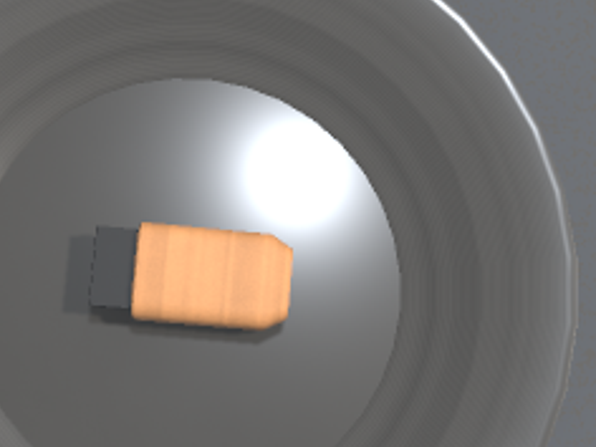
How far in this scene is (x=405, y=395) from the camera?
11.16 inches

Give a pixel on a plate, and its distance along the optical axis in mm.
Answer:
(160, 435), 280 mm

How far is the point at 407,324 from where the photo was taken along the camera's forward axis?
0.288m

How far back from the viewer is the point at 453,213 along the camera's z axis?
28.9 centimetres

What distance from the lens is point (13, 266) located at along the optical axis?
0.934ft

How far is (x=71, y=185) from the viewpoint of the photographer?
28.9cm

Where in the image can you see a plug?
(193, 276)

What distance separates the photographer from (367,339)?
28.8cm
